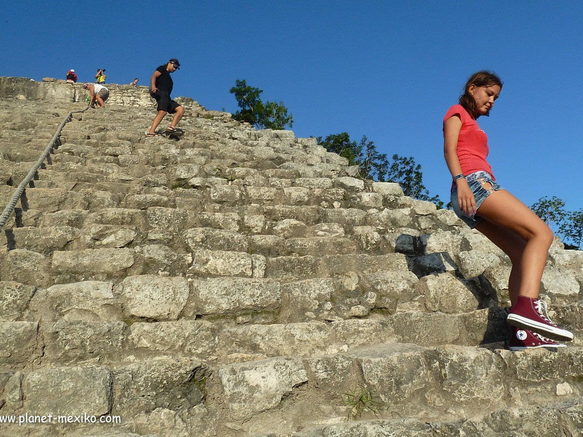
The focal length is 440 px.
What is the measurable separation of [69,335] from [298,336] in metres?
1.21

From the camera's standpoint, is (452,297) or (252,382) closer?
(252,382)

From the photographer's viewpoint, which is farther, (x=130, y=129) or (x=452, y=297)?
(x=130, y=129)

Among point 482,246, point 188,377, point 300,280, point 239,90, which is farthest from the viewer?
point 239,90

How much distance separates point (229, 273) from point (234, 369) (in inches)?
41.2

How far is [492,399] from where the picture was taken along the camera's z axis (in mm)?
2277

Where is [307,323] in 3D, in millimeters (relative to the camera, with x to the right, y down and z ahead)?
(96, 631, 2664)

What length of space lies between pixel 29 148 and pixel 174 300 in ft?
12.9

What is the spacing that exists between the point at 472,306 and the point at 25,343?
2660mm

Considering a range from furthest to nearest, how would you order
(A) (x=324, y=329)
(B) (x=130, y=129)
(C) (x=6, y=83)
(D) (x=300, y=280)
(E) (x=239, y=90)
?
(E) (x=239, y=90) → (C) (x=6, y=83) → (B) (x=130, y=129) → (D) (x=300, y=280) → (A) (x=324, y=329)

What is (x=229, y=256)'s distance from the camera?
3272 mm

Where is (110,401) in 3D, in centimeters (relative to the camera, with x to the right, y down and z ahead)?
(-81, 82, 202)

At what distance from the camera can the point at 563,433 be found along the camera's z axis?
6.84 feet

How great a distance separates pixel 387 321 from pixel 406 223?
1974 millimetres

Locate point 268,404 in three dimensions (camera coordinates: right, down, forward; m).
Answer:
(-0.11, 0.89, 2.13)

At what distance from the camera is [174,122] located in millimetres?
7279

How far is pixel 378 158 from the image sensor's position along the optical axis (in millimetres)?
21128

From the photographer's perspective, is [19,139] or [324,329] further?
[19,139]

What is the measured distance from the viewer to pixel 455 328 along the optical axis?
109 inches

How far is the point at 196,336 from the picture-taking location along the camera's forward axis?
2485 mm

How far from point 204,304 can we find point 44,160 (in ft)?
10.7

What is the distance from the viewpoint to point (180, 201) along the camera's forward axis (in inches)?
168

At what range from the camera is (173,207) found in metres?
4.22
